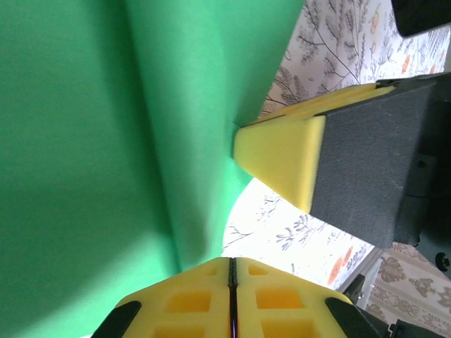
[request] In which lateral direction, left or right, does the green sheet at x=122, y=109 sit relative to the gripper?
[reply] With the gripper as reference, the green sheet at x=122, y=109 sits to the left.
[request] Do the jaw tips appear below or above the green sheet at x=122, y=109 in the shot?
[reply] The jaw tips appear below the green sheet at x=122, y=109 in the shot.
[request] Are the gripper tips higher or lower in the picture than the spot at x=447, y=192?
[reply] The gripper tips are lower in the picture.
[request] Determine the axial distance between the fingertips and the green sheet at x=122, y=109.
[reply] Along the gripper's pointing direction, the green sheet at x=122, y=109 lies ahead of the fingertips by 0.8 centimetres.
